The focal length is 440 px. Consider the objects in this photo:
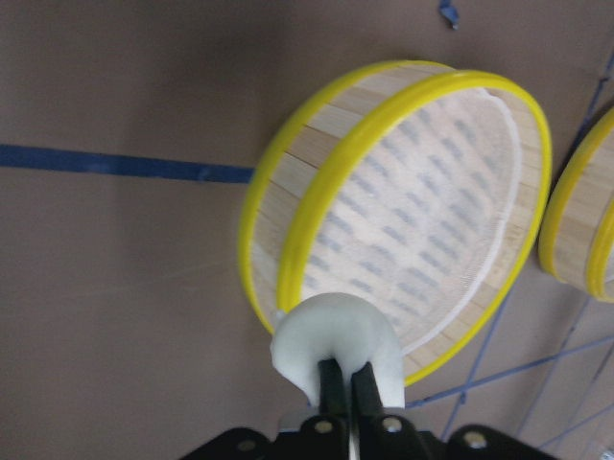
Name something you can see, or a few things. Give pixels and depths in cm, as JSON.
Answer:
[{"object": "bun", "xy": [334, 340], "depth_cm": 15.5}]

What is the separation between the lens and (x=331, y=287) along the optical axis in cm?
28.8

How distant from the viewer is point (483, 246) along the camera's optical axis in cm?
36.0

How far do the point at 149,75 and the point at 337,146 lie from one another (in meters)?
0.093

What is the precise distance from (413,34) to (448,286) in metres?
0.195

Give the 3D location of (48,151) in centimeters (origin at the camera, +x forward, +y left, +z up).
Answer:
(19.6, 11.5, 3.5)

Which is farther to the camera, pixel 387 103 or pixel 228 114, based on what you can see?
pixel 228 114

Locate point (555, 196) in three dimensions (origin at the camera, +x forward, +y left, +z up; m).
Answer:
(0.461, -0.256, 0.036)

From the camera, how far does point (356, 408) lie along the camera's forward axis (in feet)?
0.413

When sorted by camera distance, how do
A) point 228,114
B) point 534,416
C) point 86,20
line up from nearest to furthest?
point 86,20 < point 228,114 < point 534,416

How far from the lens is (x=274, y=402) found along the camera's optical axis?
0.348 metres

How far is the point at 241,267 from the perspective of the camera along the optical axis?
272mm

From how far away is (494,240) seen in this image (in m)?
0.361

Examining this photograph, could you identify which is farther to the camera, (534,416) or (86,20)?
(534,416)

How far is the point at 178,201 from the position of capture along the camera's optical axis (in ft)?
0.783

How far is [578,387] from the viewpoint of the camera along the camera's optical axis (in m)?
0.802

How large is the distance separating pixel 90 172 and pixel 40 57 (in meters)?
0.052

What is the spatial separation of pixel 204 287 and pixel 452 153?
185mm
